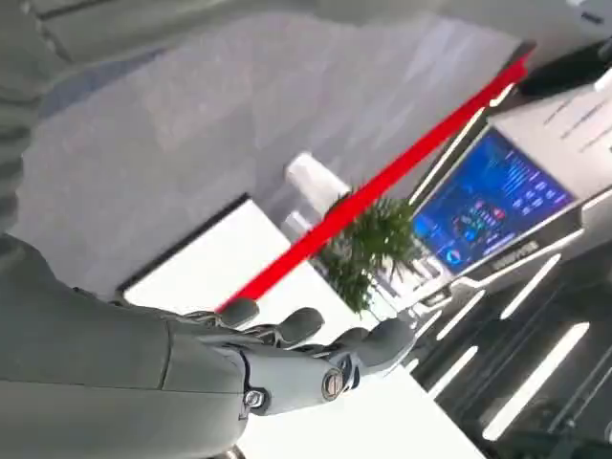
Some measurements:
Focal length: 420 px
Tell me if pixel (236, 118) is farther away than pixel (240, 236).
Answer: no
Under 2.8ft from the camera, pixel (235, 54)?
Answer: no
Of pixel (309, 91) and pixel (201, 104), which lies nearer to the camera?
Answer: pixel (201, 104)
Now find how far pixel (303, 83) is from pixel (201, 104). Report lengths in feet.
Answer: 2.3
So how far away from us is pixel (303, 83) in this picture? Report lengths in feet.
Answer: 7.5
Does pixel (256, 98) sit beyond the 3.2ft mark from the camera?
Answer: yes
